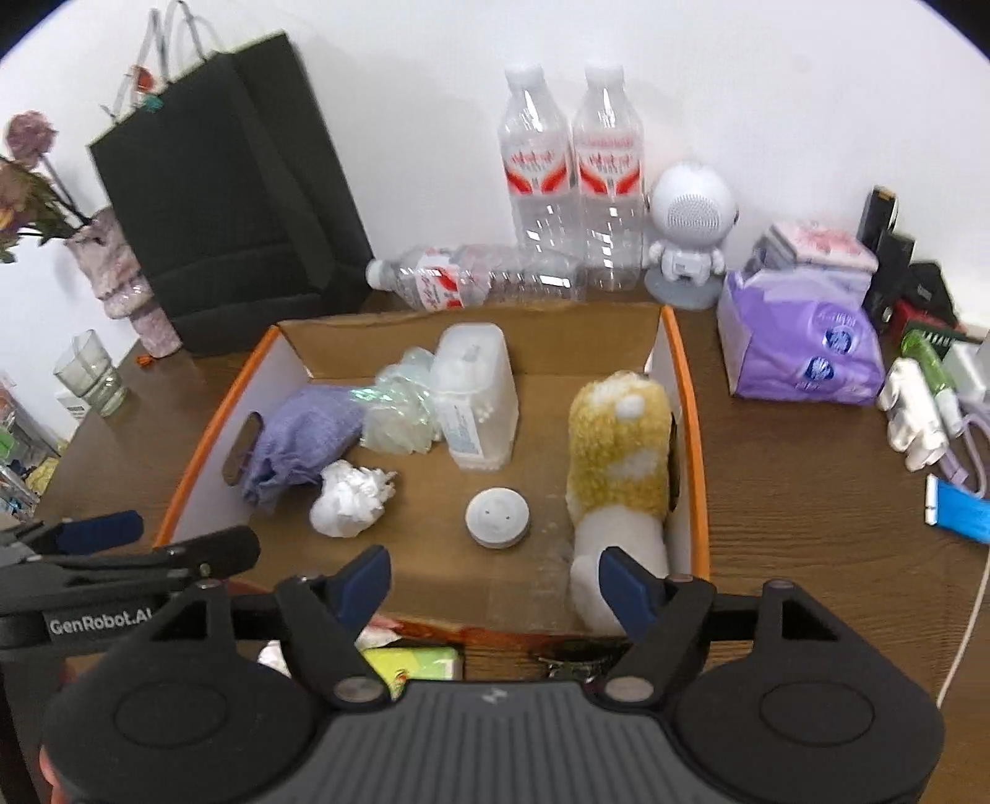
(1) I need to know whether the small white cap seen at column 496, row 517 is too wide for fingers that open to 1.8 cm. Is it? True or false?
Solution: True.
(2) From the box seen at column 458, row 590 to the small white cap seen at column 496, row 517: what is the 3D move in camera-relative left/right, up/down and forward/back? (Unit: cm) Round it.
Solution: Right by 2 cm, up by 4 cm, forward by 1 cm.
